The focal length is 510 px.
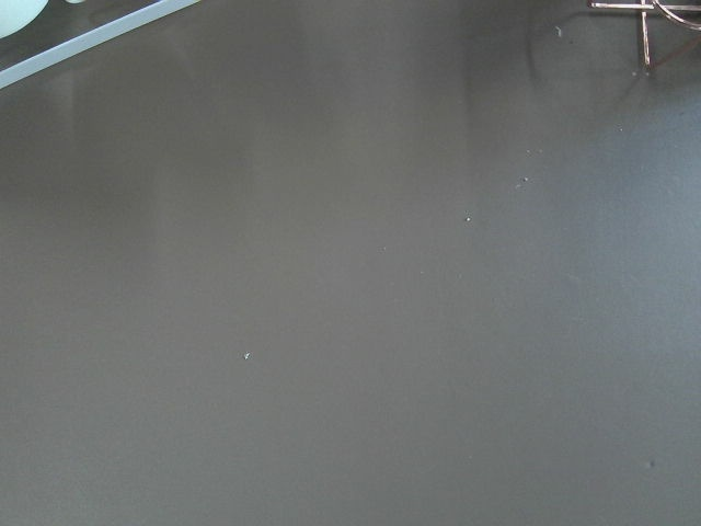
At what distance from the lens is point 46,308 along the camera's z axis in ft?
1.06

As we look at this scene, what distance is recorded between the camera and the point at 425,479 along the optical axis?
0.34 m

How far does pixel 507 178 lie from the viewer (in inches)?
13.69

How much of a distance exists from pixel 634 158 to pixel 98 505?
42.5cm

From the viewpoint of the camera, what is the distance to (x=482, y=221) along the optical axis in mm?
345

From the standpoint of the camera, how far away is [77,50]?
0.33 meters

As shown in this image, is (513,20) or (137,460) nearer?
(137,460)

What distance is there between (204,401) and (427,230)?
184 millimetres

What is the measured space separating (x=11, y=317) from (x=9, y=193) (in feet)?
0.26

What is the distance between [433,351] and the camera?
340 mm

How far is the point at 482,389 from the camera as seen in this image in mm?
341

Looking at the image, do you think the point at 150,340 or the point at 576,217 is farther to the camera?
the point at 576,217

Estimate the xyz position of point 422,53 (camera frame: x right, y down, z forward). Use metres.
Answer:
(0.048, -0.145, 0.347)

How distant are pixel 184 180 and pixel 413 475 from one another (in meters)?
0.24

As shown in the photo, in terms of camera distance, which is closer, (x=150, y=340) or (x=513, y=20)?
(x=150, y=340)

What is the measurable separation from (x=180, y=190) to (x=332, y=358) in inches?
5.85

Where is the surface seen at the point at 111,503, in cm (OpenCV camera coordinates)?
(-15.2, 15.1, 32.3)

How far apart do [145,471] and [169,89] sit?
0.813 ft

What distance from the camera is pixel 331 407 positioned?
1.097 feet

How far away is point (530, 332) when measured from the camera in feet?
1.13

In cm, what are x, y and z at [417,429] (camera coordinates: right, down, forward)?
(4.4, 10.8, 33.8)
